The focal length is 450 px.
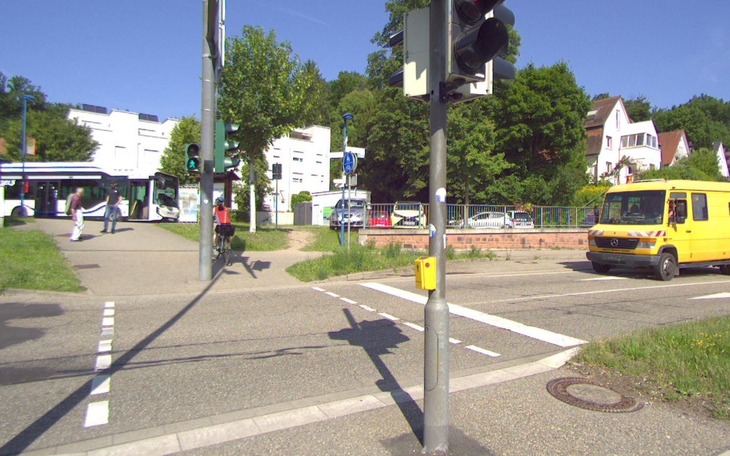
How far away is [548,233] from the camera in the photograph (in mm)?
21575

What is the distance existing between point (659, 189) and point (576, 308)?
30.5 ft

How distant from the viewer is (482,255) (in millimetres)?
15714

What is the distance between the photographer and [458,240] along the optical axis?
63.5ft

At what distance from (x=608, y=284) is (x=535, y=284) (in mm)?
1631

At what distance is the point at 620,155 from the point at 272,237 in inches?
1212

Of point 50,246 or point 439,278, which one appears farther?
point 50,246

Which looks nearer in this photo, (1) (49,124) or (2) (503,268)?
(2) (503,268)

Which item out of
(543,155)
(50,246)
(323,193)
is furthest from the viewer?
(323,193)

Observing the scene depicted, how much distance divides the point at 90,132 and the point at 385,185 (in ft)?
103

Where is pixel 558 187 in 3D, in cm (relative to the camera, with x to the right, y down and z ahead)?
(1463, -296, 3360)

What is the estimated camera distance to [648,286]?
9390 millimetres

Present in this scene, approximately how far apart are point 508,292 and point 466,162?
44.2 feet

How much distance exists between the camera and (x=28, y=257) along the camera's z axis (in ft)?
33.8

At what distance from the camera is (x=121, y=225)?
1720 cm

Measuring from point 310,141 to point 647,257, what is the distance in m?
53.5

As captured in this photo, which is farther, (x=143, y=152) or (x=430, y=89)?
(x=143, y=152)

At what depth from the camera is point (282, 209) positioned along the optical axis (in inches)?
2175

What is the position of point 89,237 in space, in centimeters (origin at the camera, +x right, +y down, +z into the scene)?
(-842, 28, 1422)

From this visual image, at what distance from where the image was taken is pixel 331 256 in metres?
11.2

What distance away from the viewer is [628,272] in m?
11.8

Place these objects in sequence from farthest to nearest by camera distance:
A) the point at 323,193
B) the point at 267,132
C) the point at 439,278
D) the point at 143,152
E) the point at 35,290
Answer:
1. the point at 143,152
2. the point at 323,193
3. the point at 267,132
4. the point at 439,278
5. the point at 35,290

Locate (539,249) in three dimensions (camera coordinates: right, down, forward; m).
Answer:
(6.89, 0.80, 17.65)
